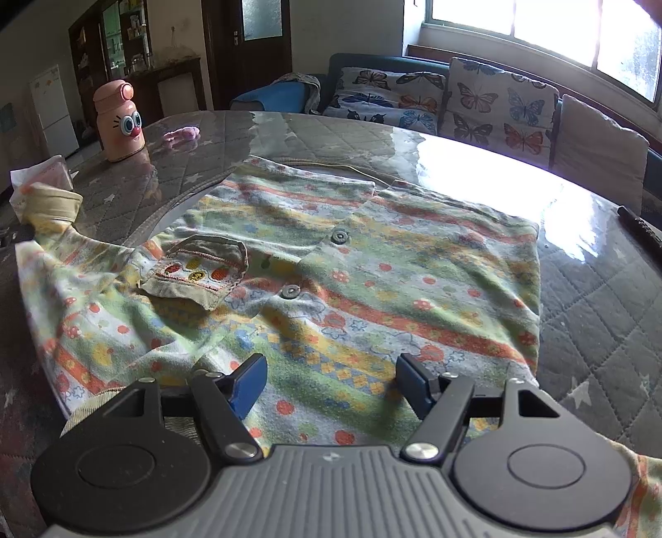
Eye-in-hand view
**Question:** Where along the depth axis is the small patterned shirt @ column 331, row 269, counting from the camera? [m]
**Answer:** 0.22 m.

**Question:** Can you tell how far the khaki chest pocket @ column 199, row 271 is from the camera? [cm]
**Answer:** 23 cm.

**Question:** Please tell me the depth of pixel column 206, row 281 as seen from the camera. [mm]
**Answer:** 218 mm.

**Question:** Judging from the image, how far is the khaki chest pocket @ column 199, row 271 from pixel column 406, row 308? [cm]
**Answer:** 16 cm.

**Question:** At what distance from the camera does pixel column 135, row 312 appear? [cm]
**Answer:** 19 cm.

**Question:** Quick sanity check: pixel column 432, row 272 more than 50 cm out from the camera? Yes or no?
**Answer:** No.

